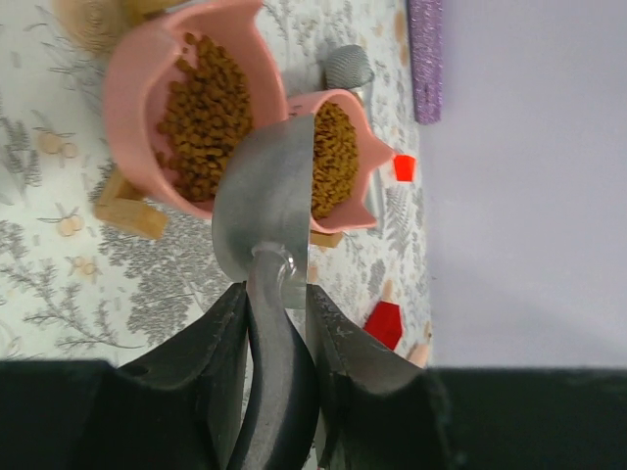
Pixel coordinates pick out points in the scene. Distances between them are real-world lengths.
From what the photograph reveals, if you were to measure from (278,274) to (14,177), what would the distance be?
0.534ft

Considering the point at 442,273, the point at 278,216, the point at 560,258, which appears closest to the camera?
the point at 278,216

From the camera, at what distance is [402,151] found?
0.657 meters

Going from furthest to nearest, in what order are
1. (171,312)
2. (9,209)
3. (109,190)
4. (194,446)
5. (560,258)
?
1. (560,258)
2. (171,312)
3. (109,190)
4. (9,209)
5. (194,446)

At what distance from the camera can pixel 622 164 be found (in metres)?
0.601

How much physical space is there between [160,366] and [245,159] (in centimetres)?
10.5

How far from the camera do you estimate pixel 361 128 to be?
41.6 centimetres

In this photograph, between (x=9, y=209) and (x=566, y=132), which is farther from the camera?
(x=566, y=132)

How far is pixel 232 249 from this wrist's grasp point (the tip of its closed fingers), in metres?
0.026

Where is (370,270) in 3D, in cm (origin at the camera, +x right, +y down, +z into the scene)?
(8.2, 5.2, 62.2)

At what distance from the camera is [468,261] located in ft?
2.741

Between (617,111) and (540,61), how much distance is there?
0.116 metres

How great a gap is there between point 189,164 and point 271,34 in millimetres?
165

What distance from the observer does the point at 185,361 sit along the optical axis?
7.7 cm

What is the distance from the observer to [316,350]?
0.105 meters

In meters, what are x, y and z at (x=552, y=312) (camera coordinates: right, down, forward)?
(0.440, 0.145, 0.809)

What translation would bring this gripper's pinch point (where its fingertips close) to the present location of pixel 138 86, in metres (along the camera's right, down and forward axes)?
(-0.073, -0.093, 0.053)

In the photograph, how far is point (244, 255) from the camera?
15.8 cm

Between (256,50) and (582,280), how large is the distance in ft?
2.297

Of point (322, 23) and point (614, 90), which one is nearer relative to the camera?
point (322, 23)

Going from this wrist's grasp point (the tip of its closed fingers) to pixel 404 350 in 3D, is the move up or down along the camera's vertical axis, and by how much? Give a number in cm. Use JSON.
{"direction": "down", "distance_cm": 20.0}

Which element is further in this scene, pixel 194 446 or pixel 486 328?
pixel 486 328

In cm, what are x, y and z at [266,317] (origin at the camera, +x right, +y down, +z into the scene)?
(-1.4, 2.4, 11.9)

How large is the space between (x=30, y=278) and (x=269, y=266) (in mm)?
160

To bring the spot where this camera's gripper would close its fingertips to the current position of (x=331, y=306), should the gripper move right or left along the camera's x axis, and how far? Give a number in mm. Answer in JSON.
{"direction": "right", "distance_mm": 18}

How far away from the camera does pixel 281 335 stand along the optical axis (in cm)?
11.2

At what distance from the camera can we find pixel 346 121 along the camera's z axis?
402mm
